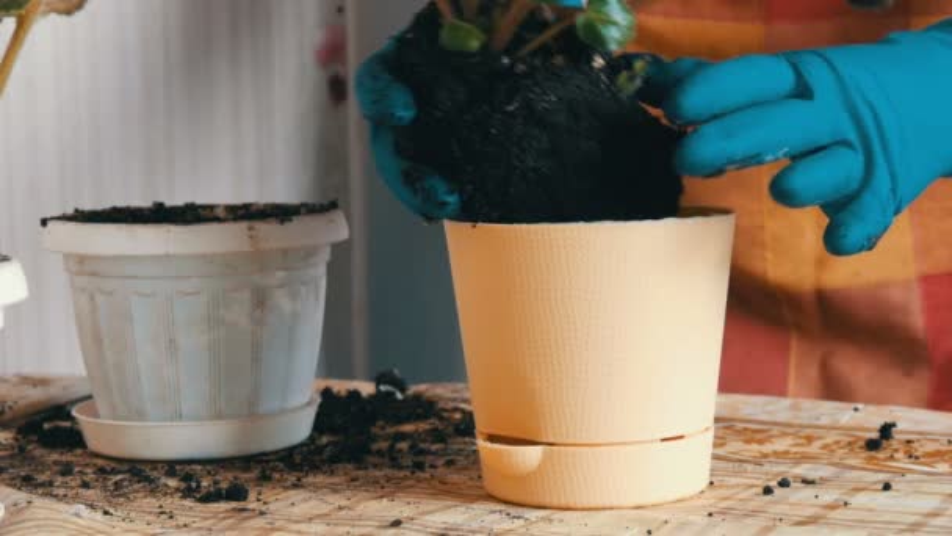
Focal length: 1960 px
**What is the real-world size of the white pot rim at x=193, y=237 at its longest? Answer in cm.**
Best guess, 16.4 cm.

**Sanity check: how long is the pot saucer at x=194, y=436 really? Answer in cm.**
My estimate is 12.3 cm.

